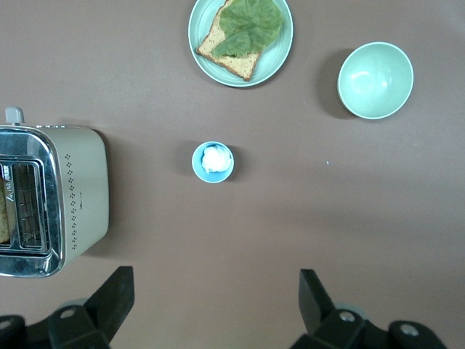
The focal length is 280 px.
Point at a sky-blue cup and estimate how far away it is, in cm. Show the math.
Pixel: (213, 177)
Opposite edges: (212, 141), (212, 182)
Span in the image = 182 - 141 = 41 px
True span ≈ 8.5 cm
Distance from the camera = focal length * true span / span in the image = 280 * 8.5 / 41 = 58.0 cm
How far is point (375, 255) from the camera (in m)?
0.620
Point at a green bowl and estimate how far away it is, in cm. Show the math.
Pixel: (375, 81)
Opposite edges: (375, 42), (375, 118)
Span in the image = 118 - 42 = 76 px
True span ≈ 13.6 cm
Distance from the camera = focal length * true span / span in the image = 280 * 13.6 / 76 = 50.1 cm
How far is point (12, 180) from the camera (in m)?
0.435
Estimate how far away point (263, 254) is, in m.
0.630
